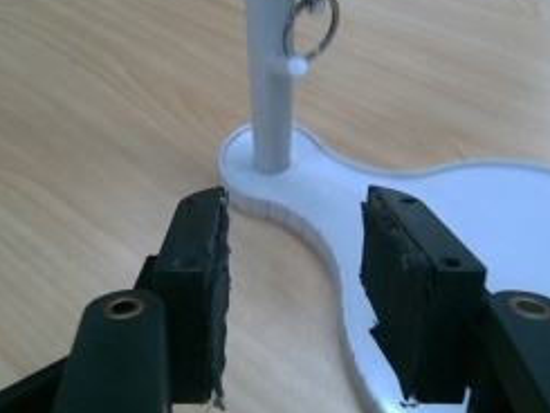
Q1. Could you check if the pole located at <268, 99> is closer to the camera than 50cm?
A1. yes

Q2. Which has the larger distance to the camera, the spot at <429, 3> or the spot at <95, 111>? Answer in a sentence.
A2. The spot at <429, 3> lies farther out.

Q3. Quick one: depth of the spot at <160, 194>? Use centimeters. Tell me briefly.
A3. About 26.8cm from the camera.

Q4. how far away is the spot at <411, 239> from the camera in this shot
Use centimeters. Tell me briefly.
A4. Approximately 8.4cm.

